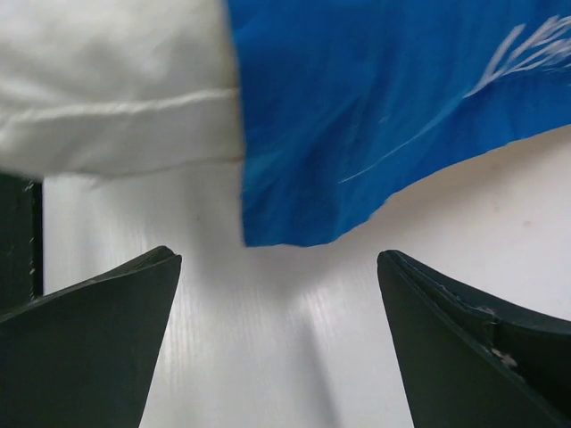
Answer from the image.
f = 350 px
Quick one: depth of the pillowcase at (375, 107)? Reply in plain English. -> Depth: 125 mm.
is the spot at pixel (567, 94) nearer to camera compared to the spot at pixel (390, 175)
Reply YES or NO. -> NO
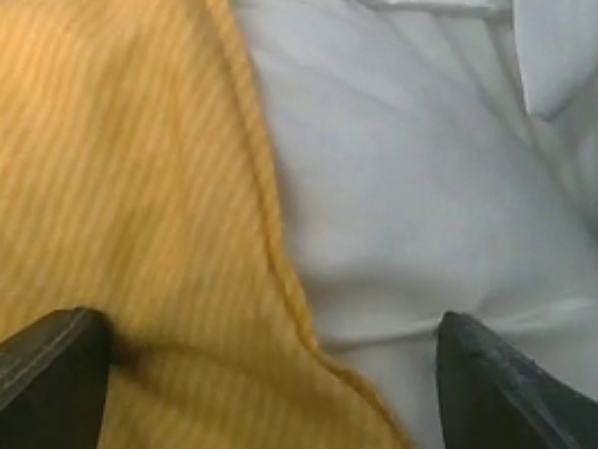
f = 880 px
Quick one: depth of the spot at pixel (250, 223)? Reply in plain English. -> Depth: 134 mm.
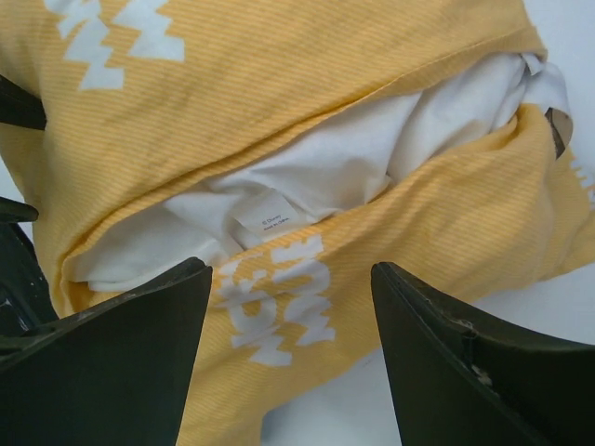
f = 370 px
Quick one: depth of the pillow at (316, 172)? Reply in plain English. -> Depth: 158 mm.
